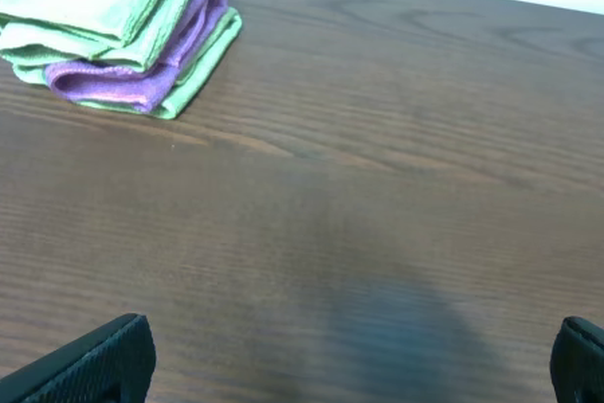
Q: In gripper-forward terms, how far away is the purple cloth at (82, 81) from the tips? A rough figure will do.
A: 230 mm along the approach axis.
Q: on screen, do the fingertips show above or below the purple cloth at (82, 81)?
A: The fingertips appear below the purple cloth at (82, 81) in the image.
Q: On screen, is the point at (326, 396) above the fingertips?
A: No.
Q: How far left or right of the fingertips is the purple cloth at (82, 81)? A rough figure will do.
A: 185 mm to the left, more or less.
